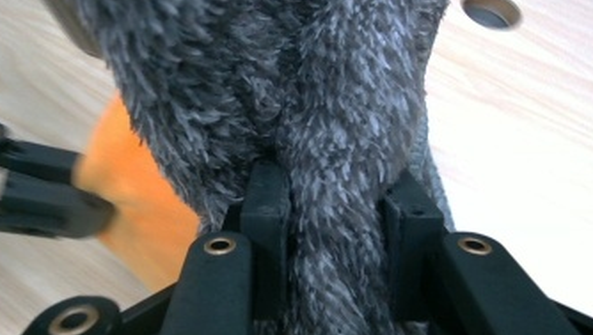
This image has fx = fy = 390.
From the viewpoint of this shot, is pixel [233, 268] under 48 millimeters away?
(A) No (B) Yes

A

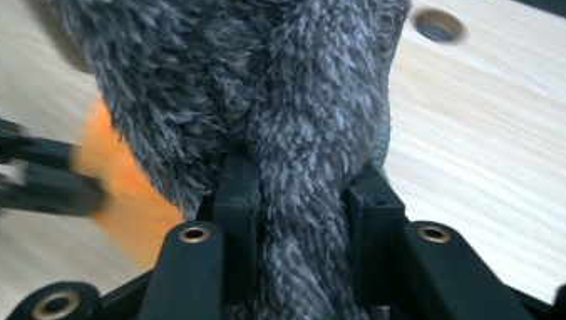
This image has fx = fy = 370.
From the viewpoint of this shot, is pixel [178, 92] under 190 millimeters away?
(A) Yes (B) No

A

